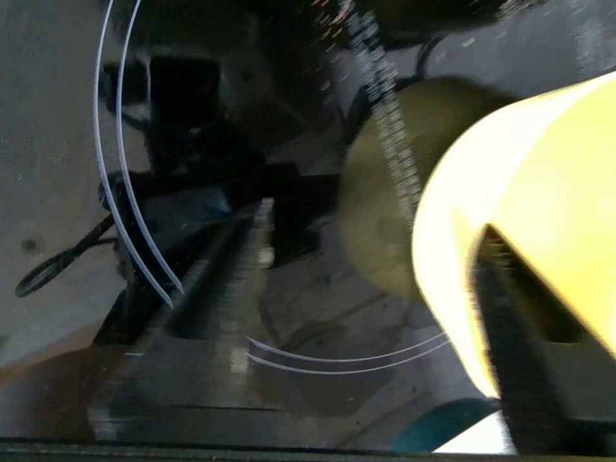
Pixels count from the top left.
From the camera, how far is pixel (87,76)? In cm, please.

11.2 centimeters

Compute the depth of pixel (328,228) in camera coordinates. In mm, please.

150 millimeters

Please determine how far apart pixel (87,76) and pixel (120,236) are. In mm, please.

45 millimeters

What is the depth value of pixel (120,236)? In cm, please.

12.8 centimeters

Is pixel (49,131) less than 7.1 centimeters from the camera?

No

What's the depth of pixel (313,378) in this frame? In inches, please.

6.6 inches

